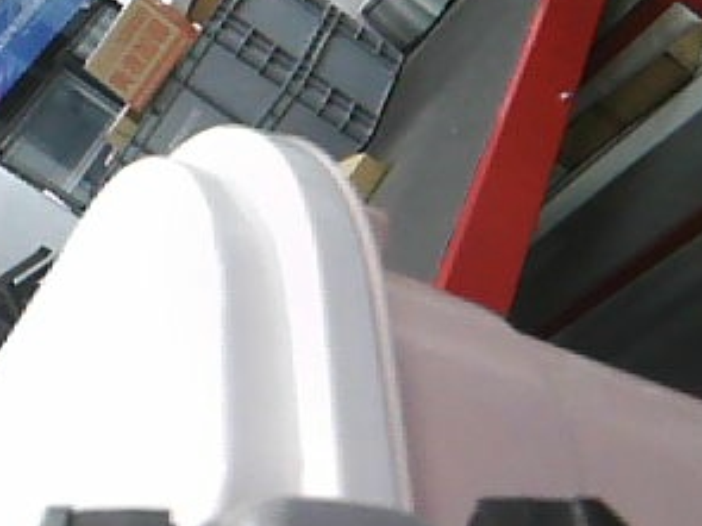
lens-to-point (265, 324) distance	165mm
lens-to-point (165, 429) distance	164mm
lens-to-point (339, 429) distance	149mm
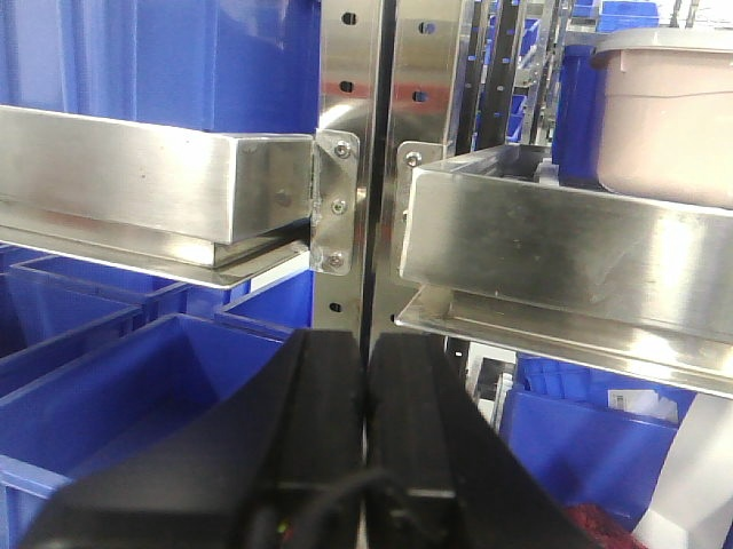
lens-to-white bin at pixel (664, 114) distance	454mm
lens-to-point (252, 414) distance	80mm
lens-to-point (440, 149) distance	413mm
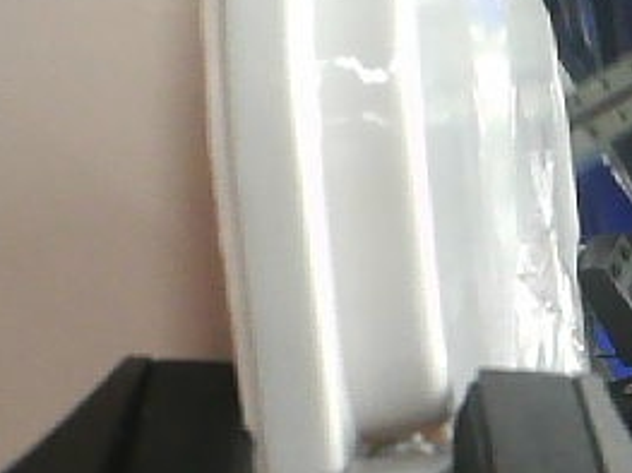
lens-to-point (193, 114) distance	129mm
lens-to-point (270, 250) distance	108mm
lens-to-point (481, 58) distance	163mm
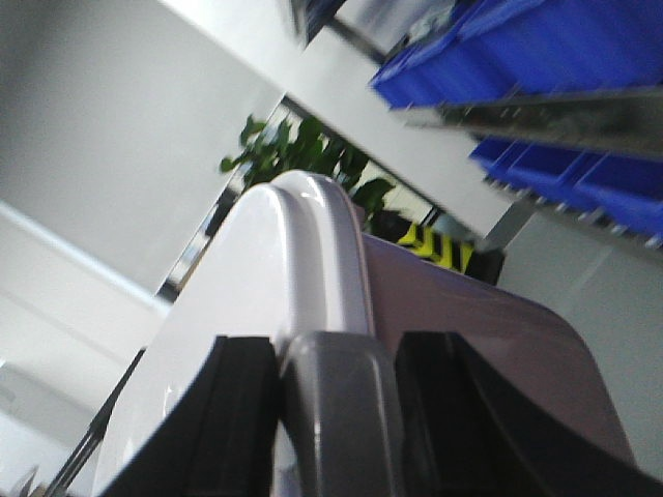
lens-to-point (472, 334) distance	204mm
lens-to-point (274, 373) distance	107mm
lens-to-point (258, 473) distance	79mm
